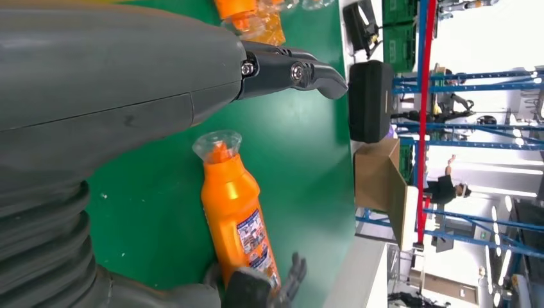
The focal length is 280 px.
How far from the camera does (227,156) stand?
0.355m

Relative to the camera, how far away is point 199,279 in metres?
0.401
